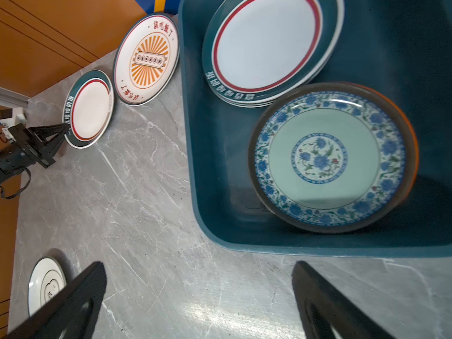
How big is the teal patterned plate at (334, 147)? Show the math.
Real span ≈ 14.8 cm
Edge pixels: (333, 83), (333, 232)
Span in the image = 232 - 83 = 149 px
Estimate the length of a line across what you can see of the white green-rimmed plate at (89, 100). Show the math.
Real span ≈ 18.4 cm
Edge pixels: (78, 148), (97, 70)
Span in the image = √((97 - 78)² + (148 - 70)²) = 80 px
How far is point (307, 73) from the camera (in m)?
0.23
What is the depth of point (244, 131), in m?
0.29
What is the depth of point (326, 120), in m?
0.22
